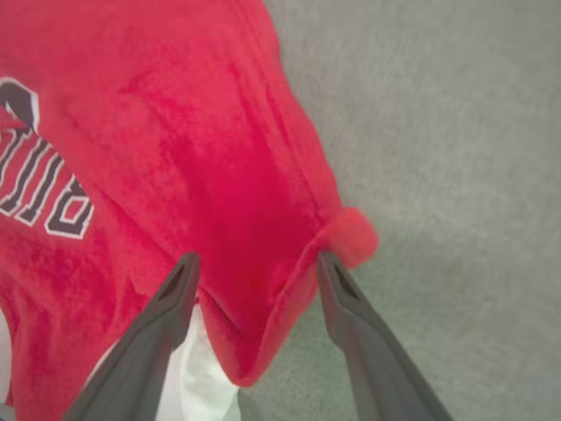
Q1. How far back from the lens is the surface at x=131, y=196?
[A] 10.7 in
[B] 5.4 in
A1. [B]

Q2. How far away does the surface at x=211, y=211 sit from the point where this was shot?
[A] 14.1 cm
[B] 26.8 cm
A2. [A]

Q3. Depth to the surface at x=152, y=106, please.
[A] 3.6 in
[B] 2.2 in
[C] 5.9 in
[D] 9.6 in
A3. [C]

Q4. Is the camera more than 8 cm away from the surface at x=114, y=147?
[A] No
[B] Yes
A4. [B]

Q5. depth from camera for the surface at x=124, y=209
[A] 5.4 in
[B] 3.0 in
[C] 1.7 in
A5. [A]

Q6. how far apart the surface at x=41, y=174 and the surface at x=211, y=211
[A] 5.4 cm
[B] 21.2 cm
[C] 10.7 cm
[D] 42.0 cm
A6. [C]

